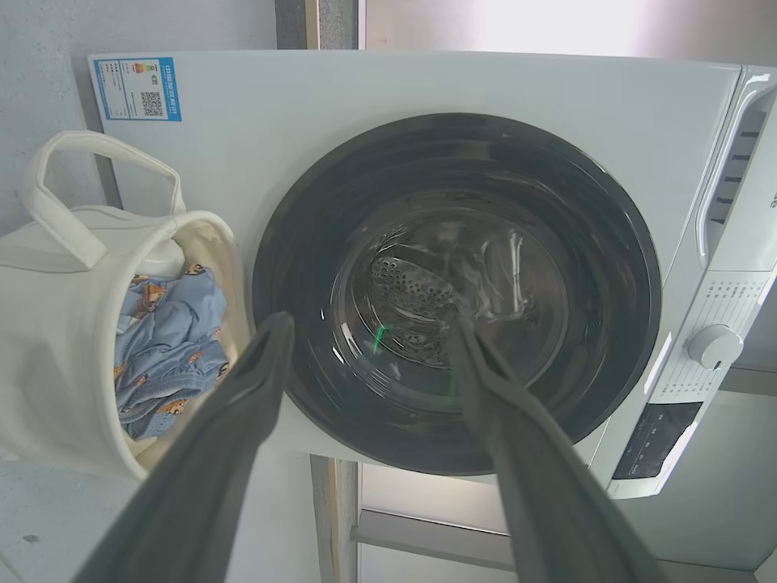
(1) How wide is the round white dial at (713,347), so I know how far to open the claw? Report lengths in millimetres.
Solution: I'd say 53 millimetres.
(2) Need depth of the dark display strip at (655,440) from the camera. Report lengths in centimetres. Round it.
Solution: Depth: 56 centimetres.
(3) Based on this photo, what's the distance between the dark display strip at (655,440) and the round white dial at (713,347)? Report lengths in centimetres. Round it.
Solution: That's roughly 18 centimetres.
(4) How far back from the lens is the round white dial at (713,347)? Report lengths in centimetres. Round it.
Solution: Looks like 47 centimetres.
